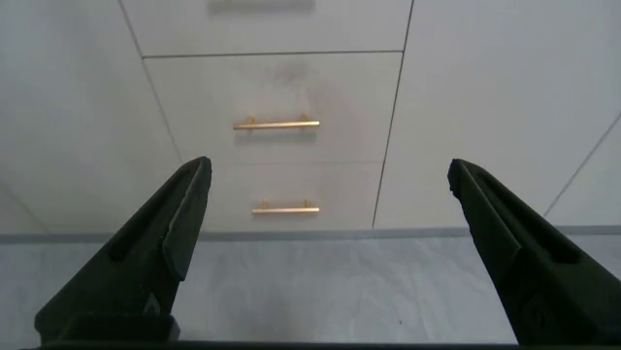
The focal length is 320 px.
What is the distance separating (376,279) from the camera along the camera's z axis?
800 millimetres

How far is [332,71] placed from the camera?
1.708 ft

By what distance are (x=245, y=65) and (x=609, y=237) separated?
1.063 meters

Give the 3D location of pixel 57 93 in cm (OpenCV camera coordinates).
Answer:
(-43.2, -14.1, 53.7)

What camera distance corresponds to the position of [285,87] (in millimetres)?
539

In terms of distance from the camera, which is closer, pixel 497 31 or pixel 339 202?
pixel 497 31

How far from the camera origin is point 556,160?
27.34 inches

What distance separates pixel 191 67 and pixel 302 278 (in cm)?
56.2

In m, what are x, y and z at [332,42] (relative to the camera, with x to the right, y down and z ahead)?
(0.035, -0.206, 0.487)

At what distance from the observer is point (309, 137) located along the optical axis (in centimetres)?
61.3

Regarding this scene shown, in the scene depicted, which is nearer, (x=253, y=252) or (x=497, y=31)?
(x=497, y=31)

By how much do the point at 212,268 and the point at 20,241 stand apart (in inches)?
24.39

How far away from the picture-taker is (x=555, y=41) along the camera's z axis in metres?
0.496

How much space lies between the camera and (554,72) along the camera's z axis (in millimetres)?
535

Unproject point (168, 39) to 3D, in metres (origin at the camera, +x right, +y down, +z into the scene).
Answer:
(-0.212, -0.205, 0.472)

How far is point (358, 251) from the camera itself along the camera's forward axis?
0.856m

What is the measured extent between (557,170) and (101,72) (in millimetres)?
944

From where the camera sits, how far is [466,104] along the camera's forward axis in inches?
22.60

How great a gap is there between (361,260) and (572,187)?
0.550 m

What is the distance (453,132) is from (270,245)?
1.816 ft
